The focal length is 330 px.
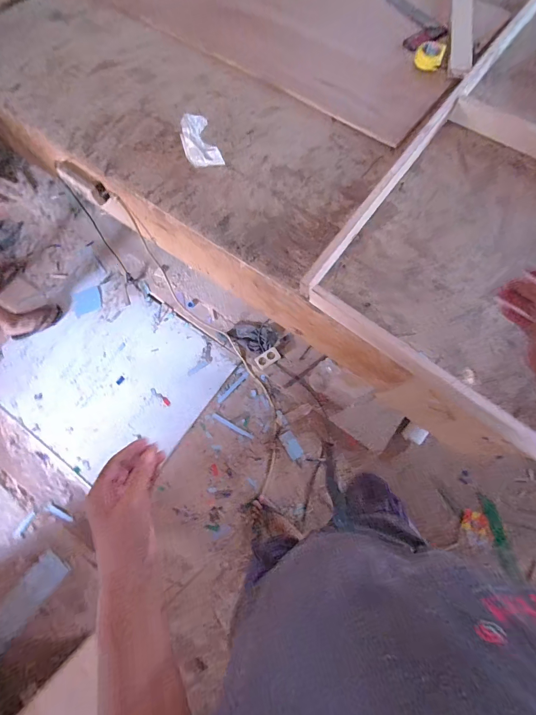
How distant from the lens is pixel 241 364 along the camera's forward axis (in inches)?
57.15

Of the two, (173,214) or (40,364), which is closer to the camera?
(173,214)

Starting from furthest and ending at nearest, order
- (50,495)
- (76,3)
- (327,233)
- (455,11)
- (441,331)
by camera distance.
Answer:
(50,495), (76,3), (455,11), (327,233), (441,331)

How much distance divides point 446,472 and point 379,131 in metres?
1.26

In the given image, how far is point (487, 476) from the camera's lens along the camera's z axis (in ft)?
4.16

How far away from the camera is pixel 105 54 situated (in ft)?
3.03

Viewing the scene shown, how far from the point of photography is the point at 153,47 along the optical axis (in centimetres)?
90.7

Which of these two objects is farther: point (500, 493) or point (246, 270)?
point (500, 493)

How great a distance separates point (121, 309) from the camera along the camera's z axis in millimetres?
1559

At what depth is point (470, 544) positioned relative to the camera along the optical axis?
4.061ft

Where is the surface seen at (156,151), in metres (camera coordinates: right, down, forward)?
(-0.281, -0.519, 0.821)

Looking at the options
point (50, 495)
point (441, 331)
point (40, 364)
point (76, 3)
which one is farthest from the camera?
point (40, 364)

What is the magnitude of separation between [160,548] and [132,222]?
1.18 metres

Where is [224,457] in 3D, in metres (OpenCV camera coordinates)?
(-0.183, 0.424, 1.388)

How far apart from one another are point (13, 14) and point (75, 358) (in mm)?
1183

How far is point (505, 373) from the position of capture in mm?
621

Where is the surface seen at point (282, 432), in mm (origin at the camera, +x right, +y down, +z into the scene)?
(63, 319, 1393)

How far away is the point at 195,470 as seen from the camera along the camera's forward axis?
136.5 centimetres

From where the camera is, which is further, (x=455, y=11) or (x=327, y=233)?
(x=455, y=11)

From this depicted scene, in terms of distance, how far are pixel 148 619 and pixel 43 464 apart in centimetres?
130.4

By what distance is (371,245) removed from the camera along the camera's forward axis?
707 millimetres

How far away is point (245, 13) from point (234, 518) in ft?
5.84

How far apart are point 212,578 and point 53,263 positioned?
1612 mm
